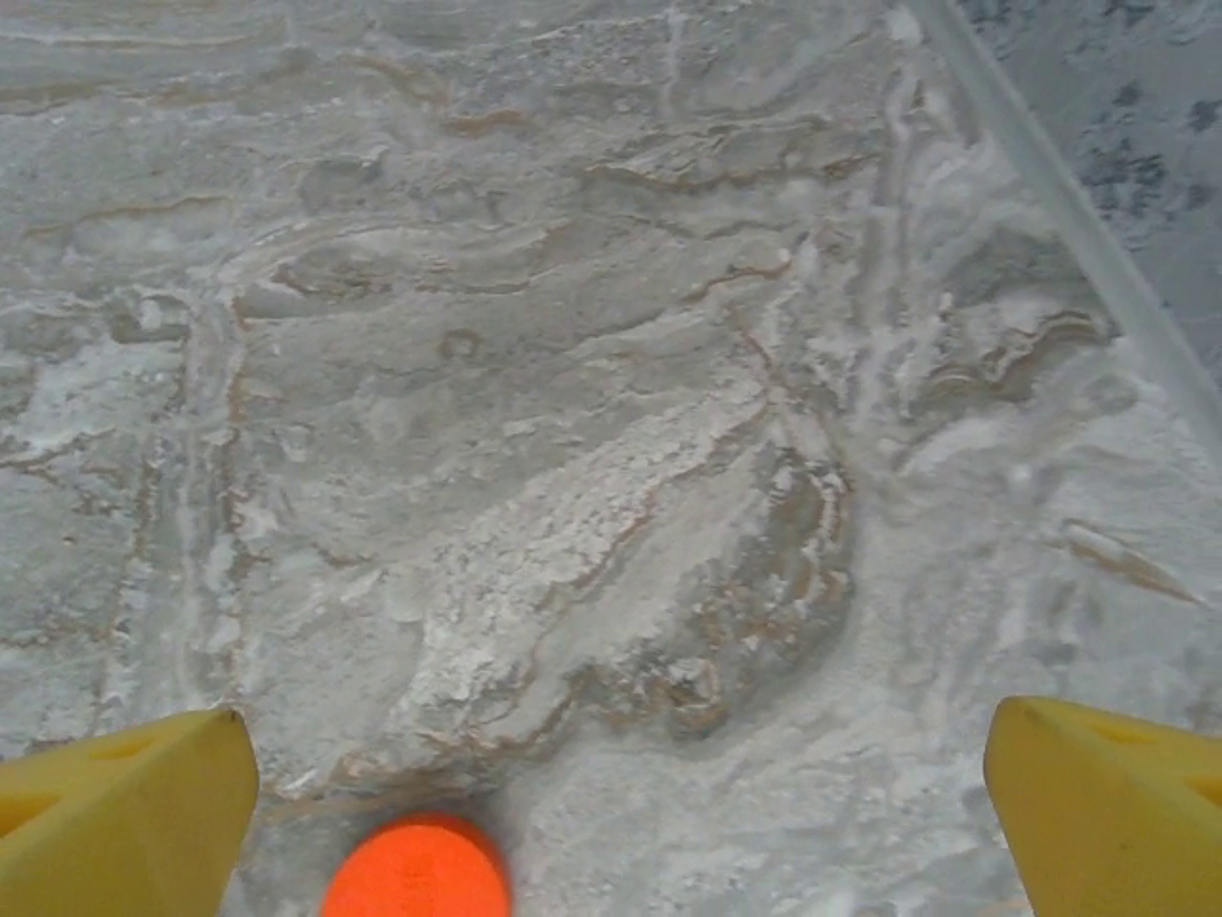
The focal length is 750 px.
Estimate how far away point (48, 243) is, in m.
0.255
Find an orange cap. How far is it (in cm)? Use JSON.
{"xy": [430, 864], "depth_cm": 19.9}
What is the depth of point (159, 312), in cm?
25.2
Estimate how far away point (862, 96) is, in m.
0.301
